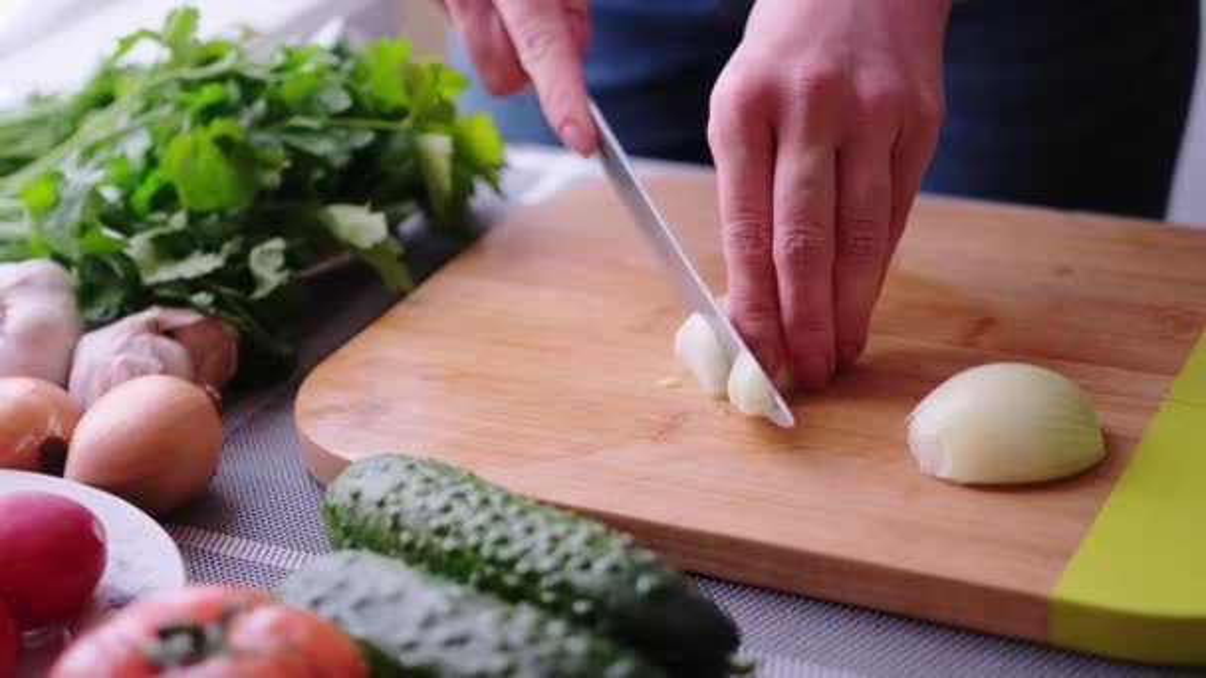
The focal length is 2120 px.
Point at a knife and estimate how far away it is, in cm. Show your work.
Pixel: (675, 256)
Edge pixels: (588, 102), (786, 427)
Span in the image = √((786 − 588)² + (427 − 102)²) = 381 px
True span ≈ 15.2 cm
Distance from the camera = focal length × true span / span in the image = 2120 × 15.2 / 381 = 84.6 cm
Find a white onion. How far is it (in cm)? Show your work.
Pixel: (1004, 427)
Edge pixels: (909, 429), (1097, 425)
Span in the image = √((1097 − 909)² + (429 − 425)²) = 188 px
True span ≈ 6.6 cm
Distance from the camera = focal length × true span / span in the image = 2120 × 6.6 / 188 = 74.4 cm
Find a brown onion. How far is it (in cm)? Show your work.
Pixel: (149, 443)
Edge pixels: (68, 462), (221, 425)
Span in the image = √((221 − 68)² + (462 − 425)²) = 157 px
True span ≈ 5.6 cm
Distance from the camera = focal length × true span / span in the image = 2120 × 5.6 / 157 = 75.6 cm
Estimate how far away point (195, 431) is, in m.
0.756
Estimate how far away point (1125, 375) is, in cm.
82.0
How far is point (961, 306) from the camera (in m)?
0.885
